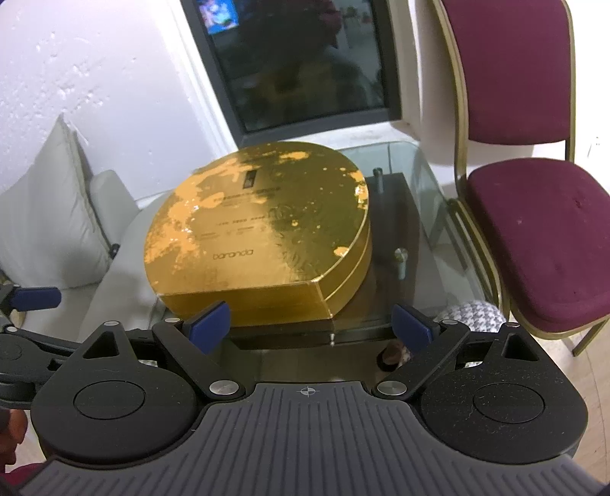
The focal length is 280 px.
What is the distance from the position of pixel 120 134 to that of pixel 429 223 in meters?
0.790

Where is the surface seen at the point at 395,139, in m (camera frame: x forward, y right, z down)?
(0.677, 0.214, -0.267)

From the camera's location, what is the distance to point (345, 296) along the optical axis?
348 millimetres

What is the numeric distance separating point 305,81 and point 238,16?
0.257 m

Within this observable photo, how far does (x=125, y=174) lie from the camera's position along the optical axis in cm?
69.8

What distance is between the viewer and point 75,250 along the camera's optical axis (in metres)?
0.534

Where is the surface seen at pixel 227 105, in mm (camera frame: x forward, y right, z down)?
(691, -233, -377)

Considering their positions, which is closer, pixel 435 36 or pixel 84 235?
pixel 435 36

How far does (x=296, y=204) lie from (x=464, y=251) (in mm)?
283

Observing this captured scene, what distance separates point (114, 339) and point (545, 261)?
49.7cm

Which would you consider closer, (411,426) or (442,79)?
(411,426)

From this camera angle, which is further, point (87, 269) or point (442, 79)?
point (87, 269)

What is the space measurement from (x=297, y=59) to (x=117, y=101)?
0.480 m

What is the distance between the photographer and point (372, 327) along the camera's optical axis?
0.356 metres

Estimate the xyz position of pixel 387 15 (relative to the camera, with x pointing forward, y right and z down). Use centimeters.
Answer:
(49.9, 18.0, -54.1)

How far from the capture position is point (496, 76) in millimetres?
414

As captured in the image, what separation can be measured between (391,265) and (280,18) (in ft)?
2.049

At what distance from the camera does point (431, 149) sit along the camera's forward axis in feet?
2.083

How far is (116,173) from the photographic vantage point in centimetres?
70.0

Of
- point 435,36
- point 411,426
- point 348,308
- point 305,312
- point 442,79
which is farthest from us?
point 442,79

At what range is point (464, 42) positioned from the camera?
391mm

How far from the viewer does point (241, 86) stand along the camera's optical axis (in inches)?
26.15

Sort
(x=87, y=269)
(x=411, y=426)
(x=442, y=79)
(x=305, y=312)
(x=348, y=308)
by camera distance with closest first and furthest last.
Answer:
(x=411, y=426)
(x=305, y=312)
(x=348, y=308)
(x=442, y=79)
(x=87, y=269)
